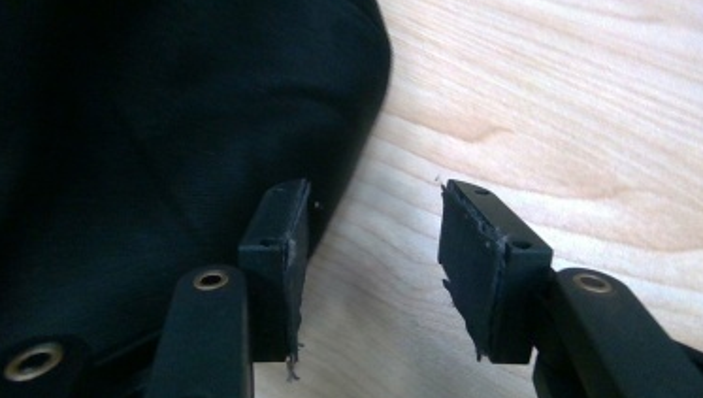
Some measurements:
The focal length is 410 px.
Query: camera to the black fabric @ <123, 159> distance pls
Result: 150 mm
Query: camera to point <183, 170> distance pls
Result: 149 mm
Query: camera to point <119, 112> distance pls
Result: 154 mm
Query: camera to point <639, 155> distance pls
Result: 190 mm
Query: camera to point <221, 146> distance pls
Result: 149 mm
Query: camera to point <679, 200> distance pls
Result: 184 mm
